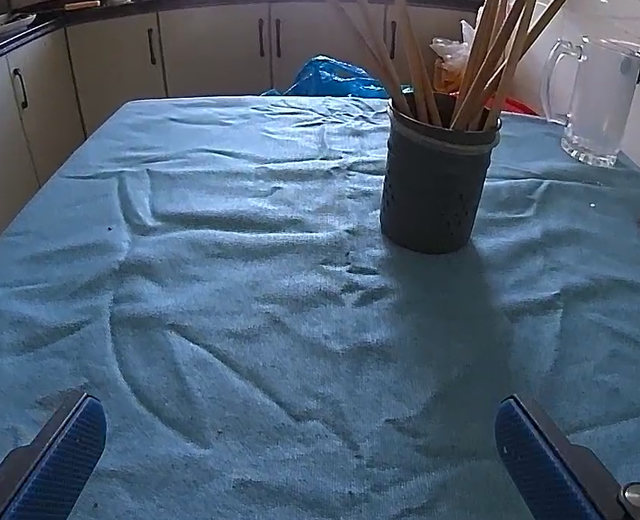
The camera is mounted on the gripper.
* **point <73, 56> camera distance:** 135.4 centimetres
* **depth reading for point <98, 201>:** 38.9 centimetres
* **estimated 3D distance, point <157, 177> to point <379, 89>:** 57.5 centimetres
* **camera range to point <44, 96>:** 123.5 centimetres
